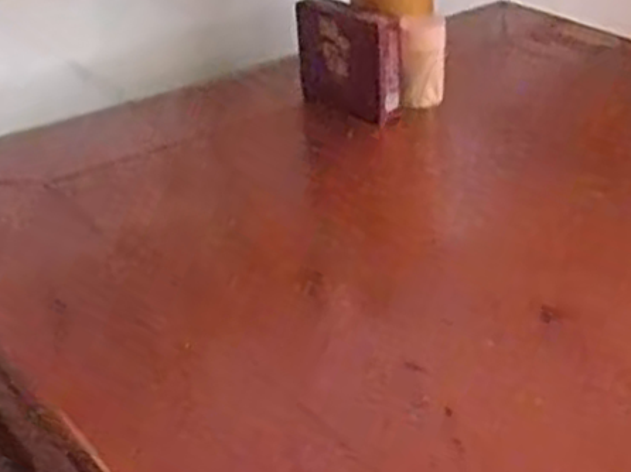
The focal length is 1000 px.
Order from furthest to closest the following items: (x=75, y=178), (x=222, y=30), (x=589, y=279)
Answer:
(x=222, y=30) > (x=589, y=279) > (x=75, y=178)

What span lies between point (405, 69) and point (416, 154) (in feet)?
0.277

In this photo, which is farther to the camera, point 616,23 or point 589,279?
point 616,23

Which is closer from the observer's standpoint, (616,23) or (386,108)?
(386,108)

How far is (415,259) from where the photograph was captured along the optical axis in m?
0.939

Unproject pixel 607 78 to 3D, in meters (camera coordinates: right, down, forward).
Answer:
(0.356, -0.192, 1.215)

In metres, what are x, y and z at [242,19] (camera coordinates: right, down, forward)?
(-0.085, -0.255, 1.188)

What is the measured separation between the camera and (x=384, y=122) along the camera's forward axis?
963mm

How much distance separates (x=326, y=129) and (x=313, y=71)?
58 mm

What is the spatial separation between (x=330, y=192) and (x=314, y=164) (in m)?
0.044

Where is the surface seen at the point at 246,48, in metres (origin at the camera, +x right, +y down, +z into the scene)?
(-0.082, -0.225, 1.214)

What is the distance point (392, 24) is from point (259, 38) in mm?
323

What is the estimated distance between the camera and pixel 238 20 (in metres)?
1.186

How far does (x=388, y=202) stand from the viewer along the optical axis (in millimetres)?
966

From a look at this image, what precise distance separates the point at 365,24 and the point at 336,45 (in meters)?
0.046

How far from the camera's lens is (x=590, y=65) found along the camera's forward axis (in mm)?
1221

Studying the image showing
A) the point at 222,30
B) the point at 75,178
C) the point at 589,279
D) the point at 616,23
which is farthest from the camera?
the point at 616,23

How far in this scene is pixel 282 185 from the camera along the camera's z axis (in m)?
0.974

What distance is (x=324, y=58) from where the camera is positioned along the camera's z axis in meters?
0.977

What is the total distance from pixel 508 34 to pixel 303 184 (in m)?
0.395

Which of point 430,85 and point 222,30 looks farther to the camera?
point 222,30

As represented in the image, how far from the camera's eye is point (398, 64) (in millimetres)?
942

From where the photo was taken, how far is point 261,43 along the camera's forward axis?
1.213 metres
